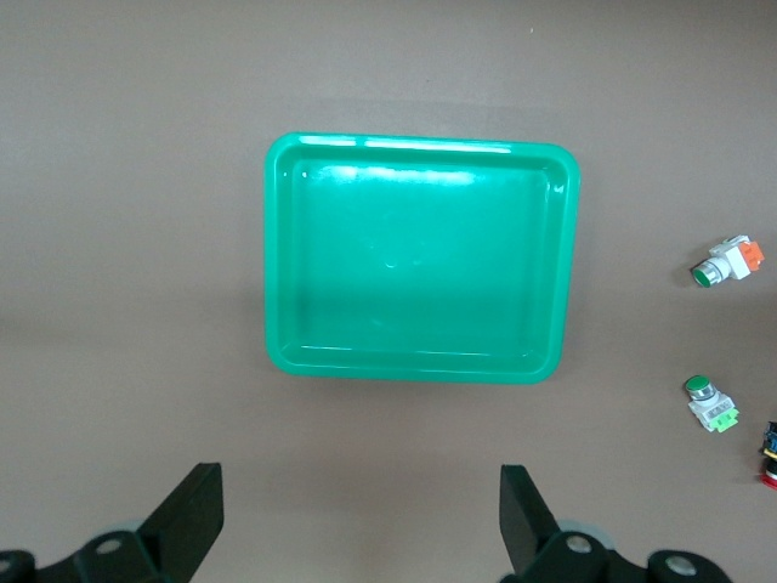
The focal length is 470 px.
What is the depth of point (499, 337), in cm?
55.5
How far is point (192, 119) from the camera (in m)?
0.510
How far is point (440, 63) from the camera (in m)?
0.501
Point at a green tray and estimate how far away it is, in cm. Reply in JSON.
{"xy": [419, 252], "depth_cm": 53.7}
